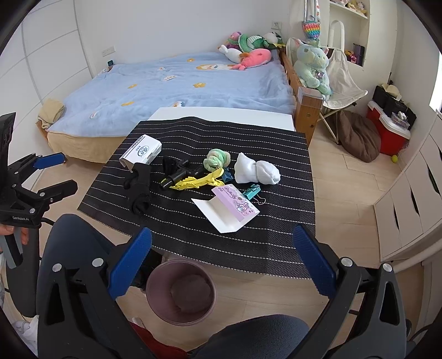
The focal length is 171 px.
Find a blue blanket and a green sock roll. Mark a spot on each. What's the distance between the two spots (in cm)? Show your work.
Blue blanket: pixel (179, 83), depth ≈ 81.3 cm
Green sock roll: pixel (217, 159), depth ≈ 26.4 cm
Gap in the image plane ≈ 54.3 cm
Depth gap = 81.3 − 26.4 = 54.9 cm
Total distance = √(gap in the image plane² + depth gap²) = √(54.3² + 54.9²) = 77.2 cm
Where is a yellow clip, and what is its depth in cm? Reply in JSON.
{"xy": [200, 182], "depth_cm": 25.8}
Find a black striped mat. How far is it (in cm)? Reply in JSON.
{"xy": [279, 232], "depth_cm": 21.3}
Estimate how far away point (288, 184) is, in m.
0.261
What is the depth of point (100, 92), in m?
0.982
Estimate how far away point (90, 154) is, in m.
0.817
